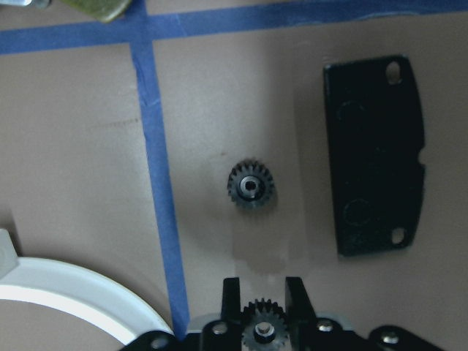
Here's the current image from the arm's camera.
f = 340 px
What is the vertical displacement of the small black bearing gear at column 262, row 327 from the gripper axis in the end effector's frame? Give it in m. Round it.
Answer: Down by 0.01 metres.
